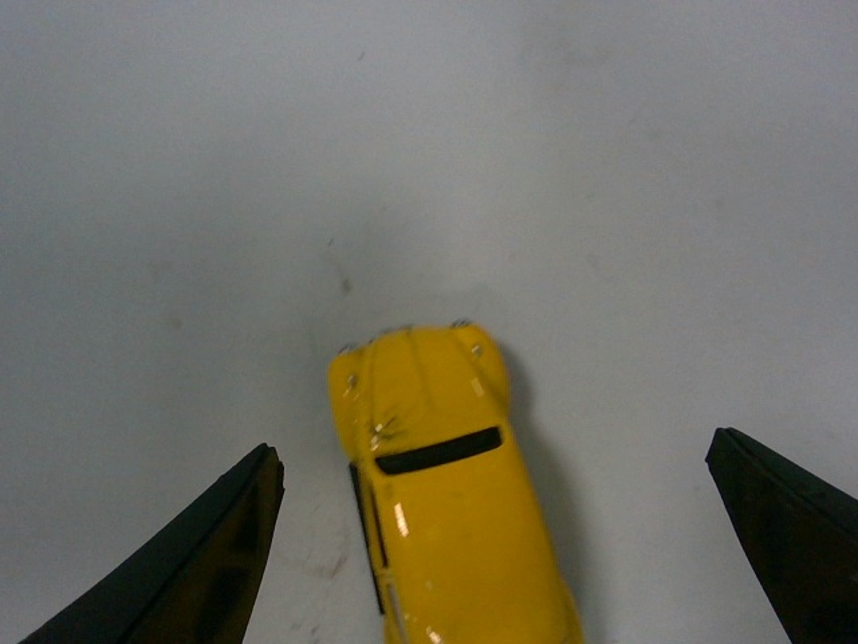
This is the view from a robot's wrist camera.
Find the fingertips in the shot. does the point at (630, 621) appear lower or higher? lower
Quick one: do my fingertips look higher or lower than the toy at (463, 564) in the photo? higher
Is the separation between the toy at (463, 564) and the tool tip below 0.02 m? no
